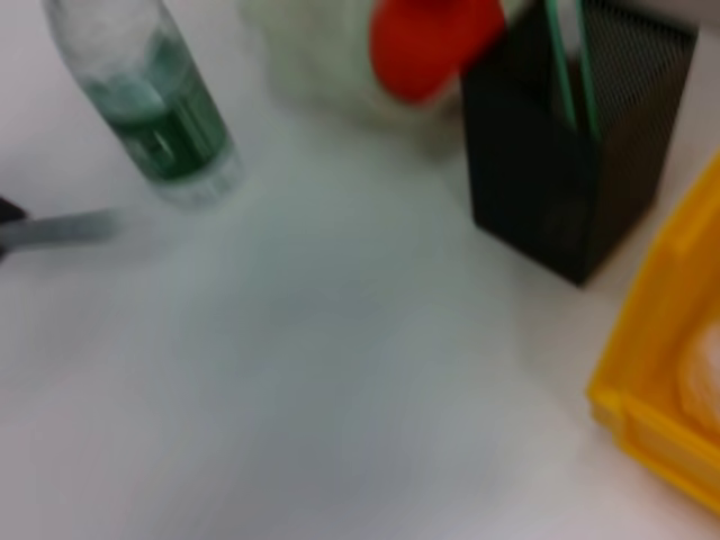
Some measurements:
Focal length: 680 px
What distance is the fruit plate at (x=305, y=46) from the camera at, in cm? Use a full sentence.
Along the camera's viewing axis, the fruit plate at (x=305, y=46) is 45.9cm out.
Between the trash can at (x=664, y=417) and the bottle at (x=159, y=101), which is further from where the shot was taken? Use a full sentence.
Of the bottle at (x=159, y=101) and the trash can at (x=664, y=417), the one with the larger depth is the bottle.
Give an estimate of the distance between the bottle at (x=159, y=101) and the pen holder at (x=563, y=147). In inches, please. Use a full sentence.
The real-world distance between the bottle at (x=159, y=101) and the pen holder at (x=563, y=147) is approximately 8.2in.
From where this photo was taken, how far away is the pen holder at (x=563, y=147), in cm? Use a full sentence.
Measured from the camera, the pen holder at (x=563, y=147) is 28.2cm away.
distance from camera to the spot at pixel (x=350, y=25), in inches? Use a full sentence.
The distance between the lens and the spot at pixel (x=350, y=25) is 19.2in.
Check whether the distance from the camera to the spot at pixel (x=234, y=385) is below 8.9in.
No
